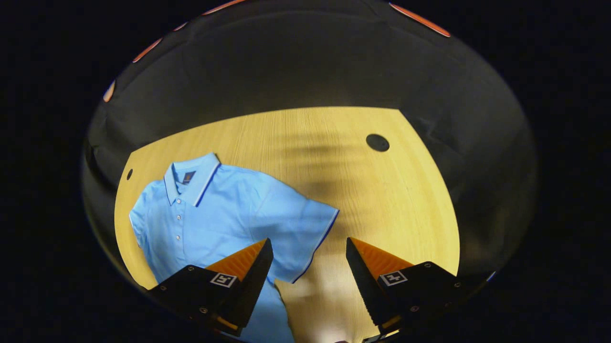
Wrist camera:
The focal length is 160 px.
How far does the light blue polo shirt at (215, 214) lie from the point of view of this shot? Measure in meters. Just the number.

0.214

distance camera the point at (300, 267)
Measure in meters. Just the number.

0.180

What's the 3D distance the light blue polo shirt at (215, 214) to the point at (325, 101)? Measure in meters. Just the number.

0.349

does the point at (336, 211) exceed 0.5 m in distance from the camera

No

